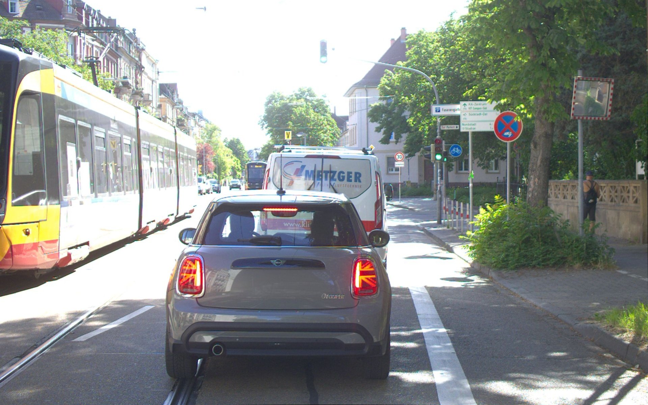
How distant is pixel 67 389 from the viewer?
332 inches

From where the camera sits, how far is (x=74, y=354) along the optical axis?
33.6ft

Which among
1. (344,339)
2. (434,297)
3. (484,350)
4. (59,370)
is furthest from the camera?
(434,297)

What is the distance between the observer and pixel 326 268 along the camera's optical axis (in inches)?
336

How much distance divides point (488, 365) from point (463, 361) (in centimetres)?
24

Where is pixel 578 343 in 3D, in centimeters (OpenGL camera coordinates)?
(257, -144, -1159)

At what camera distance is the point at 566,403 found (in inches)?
328

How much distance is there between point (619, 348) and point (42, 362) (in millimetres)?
5410

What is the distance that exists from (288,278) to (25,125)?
8557 millimetres

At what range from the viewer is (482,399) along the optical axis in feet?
27.2

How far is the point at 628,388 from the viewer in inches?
359

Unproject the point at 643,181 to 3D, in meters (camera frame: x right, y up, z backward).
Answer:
(7.31, 0.38, -26.29)

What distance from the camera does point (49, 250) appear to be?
16.4 meters

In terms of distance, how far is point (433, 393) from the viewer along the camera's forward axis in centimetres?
840

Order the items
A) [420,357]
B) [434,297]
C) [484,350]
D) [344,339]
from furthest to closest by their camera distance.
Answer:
[434,297] > [484,350] > [420,357] > [344,339]

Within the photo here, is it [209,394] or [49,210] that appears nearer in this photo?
[209,394]

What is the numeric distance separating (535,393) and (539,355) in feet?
6.90

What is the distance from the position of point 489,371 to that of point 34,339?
14.5 feet

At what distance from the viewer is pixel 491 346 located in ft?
36.6

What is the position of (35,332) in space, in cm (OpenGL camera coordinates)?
(-289, -134, -1164)

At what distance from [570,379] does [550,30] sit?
1191 cm

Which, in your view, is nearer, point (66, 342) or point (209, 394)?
point (209, 394)

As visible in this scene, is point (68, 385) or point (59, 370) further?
point (59, 370)
